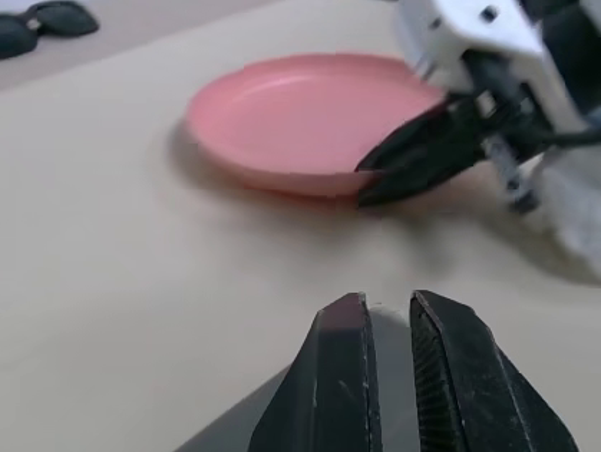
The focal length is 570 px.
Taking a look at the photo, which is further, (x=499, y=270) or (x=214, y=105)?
(x=214, y=105)

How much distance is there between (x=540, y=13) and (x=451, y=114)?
6.5cm

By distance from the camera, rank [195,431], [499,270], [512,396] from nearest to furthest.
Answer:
[512,396]
[195,431]
[499,270]

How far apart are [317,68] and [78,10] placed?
11.77 inches

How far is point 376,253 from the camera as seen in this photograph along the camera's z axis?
0.275 m

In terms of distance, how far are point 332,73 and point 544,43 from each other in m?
0.210

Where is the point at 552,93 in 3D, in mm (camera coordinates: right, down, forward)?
(106, -55, 233)

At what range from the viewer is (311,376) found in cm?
7.1

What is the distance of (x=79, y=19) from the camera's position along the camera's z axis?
589 millimetres

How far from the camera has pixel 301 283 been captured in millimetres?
256

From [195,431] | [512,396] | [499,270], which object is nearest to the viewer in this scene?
[512,396]

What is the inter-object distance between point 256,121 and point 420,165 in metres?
0.146

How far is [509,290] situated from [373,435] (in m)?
0.209

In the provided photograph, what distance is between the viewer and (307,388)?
69mm

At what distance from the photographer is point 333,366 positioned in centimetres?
7.2

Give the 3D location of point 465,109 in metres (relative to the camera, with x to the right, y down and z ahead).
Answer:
(0.071, -0.050, 0.243)

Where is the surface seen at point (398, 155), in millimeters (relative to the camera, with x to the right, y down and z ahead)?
(50, -36, 287)

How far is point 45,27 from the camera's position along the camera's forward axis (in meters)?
0.582

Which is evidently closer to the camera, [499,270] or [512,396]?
[512,396]

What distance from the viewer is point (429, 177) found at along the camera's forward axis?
0.906 ft

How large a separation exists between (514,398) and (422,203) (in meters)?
0.252

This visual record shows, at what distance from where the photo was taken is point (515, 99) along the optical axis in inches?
8.23

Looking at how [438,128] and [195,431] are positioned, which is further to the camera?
[438,128]
